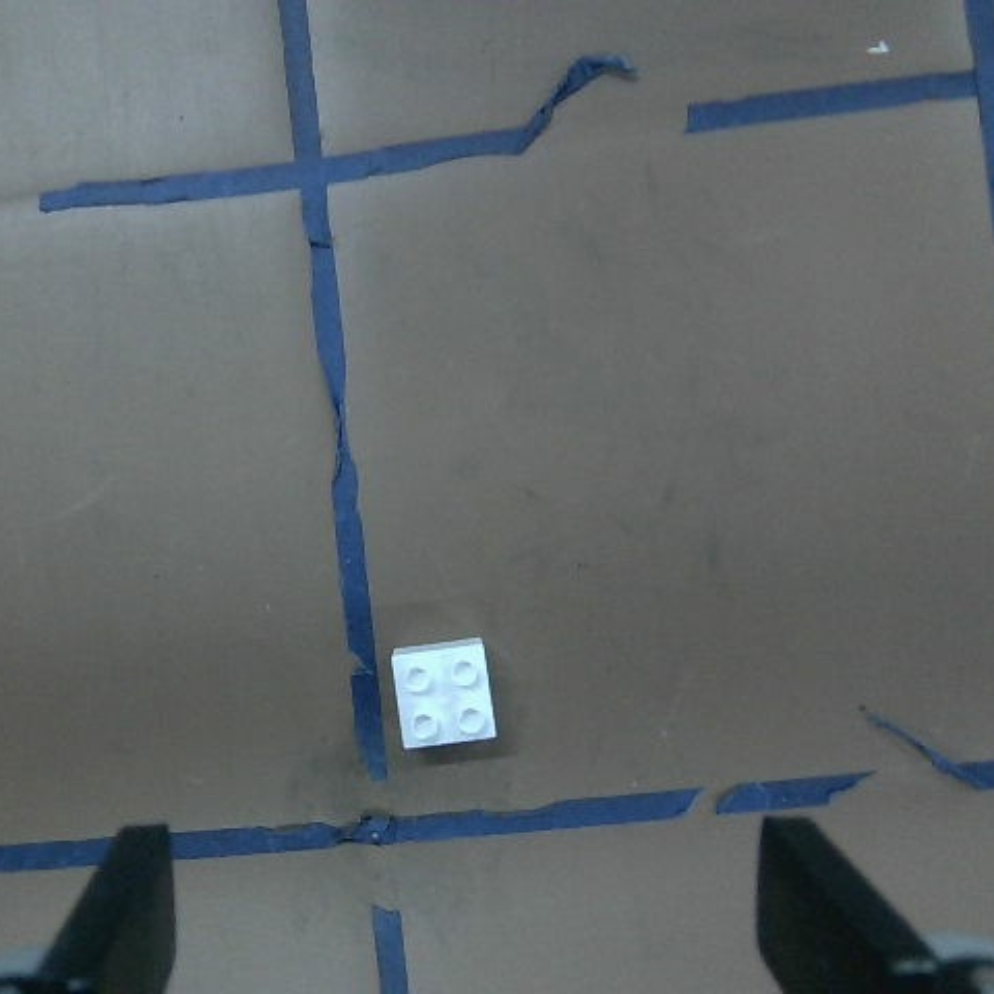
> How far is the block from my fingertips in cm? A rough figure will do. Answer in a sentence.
The fingertips are 16cm from the block.
